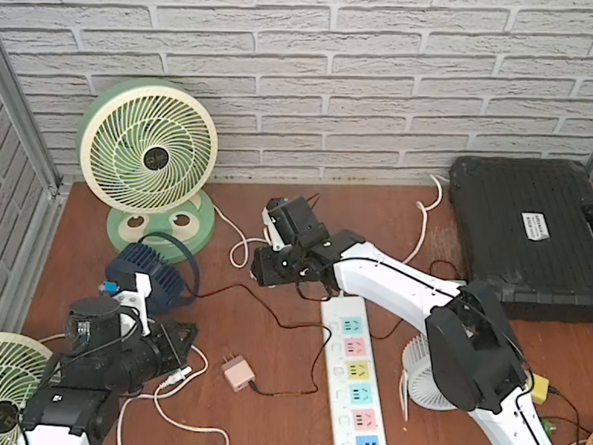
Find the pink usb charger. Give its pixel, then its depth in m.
(237, 370), 0.926 m
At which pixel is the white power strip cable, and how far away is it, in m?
(430, 208), 1.189 m
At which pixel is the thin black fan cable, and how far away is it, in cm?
(222, 290), 102.0 cm
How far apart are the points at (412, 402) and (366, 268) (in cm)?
27.2
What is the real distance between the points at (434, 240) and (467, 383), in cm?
55.2
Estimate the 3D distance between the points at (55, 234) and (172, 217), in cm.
24.5
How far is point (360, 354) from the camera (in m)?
0.938
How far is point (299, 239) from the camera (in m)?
0.821
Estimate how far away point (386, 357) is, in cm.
97.2
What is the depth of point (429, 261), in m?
1.098
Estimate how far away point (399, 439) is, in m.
0.884
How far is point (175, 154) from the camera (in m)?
0.955
